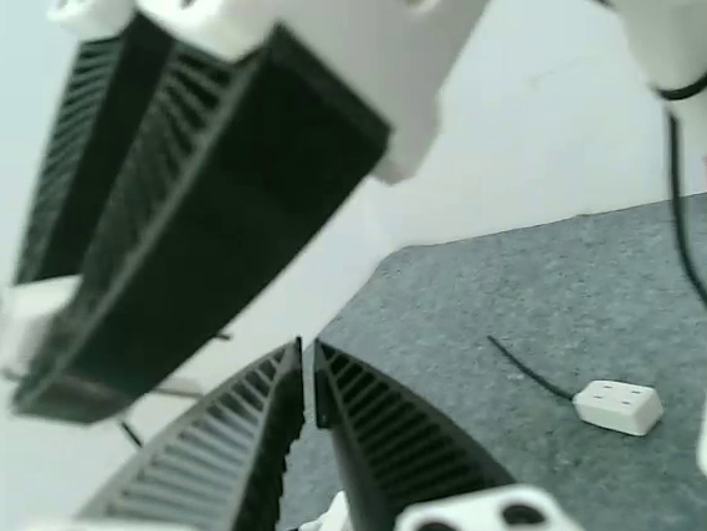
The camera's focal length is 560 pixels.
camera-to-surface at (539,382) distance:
0.47 m
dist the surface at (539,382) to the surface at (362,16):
0.45 m
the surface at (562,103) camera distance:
0.64 m
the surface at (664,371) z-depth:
0.42 m
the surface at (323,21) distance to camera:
0.06 m
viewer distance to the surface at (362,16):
0.07 m
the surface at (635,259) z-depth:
0.56 m
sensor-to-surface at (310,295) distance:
0.76 m
